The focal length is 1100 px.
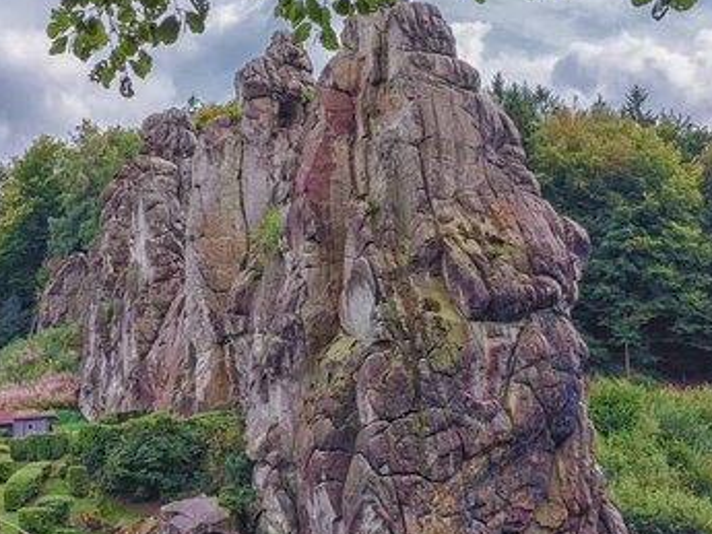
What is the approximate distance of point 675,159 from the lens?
7891 centimetres

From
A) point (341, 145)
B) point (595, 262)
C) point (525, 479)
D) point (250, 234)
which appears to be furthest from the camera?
point (595, 262)

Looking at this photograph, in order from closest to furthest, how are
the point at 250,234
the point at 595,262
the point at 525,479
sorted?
the point at 525,479 < the point at 250,234 < the point at 595,262

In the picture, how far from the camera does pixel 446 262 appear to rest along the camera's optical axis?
45545 mm

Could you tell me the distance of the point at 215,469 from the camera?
50147mm

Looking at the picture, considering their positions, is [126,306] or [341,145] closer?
[341,145]

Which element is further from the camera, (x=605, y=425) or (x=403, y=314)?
(x=605, y=425)

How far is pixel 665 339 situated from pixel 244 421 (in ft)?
118

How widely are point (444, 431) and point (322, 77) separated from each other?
18.8m

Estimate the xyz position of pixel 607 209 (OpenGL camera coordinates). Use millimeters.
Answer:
(17413, 3998, -77589)

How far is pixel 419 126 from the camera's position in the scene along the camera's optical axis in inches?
1911

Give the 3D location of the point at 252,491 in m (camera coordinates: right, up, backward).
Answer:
(-4.47, -9.76, -47.30)

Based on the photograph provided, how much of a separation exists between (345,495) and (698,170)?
47.7 metres

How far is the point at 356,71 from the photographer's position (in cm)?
5159

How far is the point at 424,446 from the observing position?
1675 inches

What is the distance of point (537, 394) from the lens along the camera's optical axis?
144 feet

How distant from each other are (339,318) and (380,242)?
391cm

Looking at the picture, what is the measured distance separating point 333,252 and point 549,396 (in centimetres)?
1201

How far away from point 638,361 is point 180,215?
32.4 meters

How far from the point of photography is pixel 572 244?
166ft

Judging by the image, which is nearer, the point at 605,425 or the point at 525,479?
the point at 525,479

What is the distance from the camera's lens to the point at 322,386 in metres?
45.6

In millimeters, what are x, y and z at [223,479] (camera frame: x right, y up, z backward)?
(-5966, -9608, -49206)
